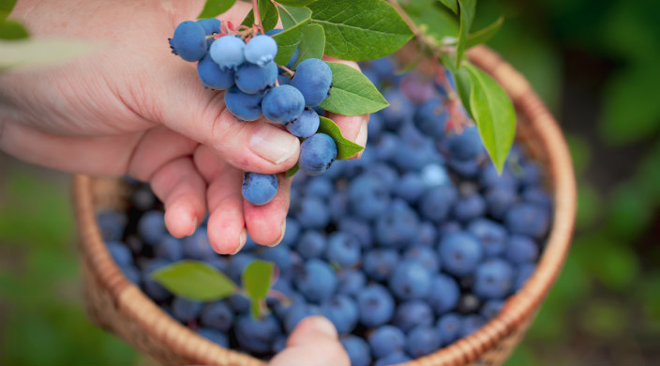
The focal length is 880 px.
<question>How far is the blueberry at (397, 224) from the surface at (274, 3)?</question>
<answer>My estimate is 12.1 centimeters.</answer>
<question>What's the camera's distance to the blueberry at (397, 224)?</question>
<answer>Looks like 30.3 centimeters.</answer>
<question>the depth at the surface at (87, 160)?</question>
<answer>27.8 centimeters or so.</answer>
<question>From the viewpoint of this shot, is the surface at (323, 153) under 30 centimeters away?</question>
<answer>yes</answer>
<question>Is the surface at (274, 3) or the surface at (44, 236) the nearer one?</question>
<answer>The surface at (274, 3) is closer.</answer>
<question>Between the surface at (323, 153) and the surface at (87, 160), how far is it?</question>
<answer>They're about 10.6 centimeters apart.</answer>
